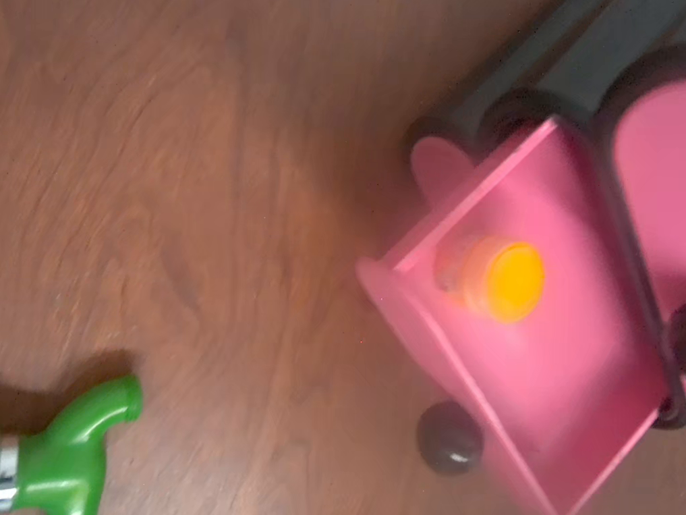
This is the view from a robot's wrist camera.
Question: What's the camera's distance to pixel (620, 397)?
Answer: 243 mm

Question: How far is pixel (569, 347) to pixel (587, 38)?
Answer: 137 mm

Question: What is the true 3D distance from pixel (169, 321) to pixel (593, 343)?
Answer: 220 mm

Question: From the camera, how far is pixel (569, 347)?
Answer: 233 mm

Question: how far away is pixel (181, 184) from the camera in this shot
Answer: 220 mm

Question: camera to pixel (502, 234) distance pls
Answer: 207 mm

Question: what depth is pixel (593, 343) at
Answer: 238 mm

